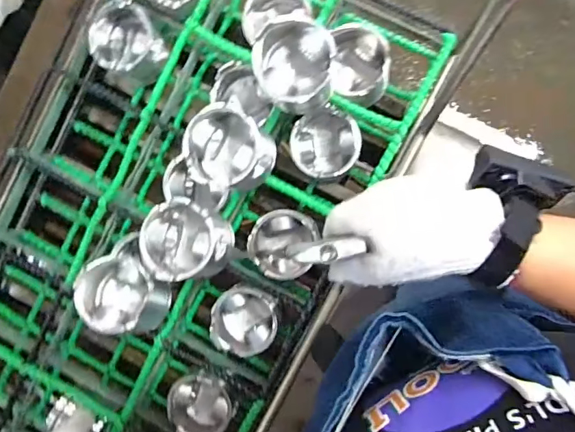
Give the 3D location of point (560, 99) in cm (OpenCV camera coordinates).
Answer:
(76.0, -32.3, 122.4)

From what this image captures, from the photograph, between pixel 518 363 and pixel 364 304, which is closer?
pixel 518 363

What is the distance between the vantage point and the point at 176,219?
0.563m

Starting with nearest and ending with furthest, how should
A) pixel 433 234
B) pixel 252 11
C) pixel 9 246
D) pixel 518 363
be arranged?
pixel 518 363, pixel 433 234, pixel 252 11, pixel 9 246

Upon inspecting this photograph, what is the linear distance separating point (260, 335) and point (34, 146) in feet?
1.399

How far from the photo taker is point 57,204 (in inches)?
28.93

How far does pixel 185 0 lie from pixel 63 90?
8.83 inches

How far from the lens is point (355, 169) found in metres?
0.649

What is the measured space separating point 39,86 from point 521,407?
67.1 centimetres

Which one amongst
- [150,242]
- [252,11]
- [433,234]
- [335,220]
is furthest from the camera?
[252,11]

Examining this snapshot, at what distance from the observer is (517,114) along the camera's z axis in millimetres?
1285

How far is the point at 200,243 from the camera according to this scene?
0.523 meters

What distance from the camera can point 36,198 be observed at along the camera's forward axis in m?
0.723

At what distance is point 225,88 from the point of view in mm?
637

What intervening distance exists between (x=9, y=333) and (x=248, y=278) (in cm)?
41.9

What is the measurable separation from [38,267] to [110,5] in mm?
422

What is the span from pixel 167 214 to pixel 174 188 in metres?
0.072

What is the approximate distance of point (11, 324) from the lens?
0.731 m

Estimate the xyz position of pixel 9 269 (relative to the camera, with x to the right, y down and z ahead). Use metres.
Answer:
(-0.444, 0.085, 0.724)

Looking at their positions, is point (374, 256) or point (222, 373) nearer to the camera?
point (374, 256)

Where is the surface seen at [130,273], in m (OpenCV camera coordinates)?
(-0.198, 0.073, 0.569)

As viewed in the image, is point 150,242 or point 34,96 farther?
point 34,96

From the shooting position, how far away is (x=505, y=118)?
4.271 ft
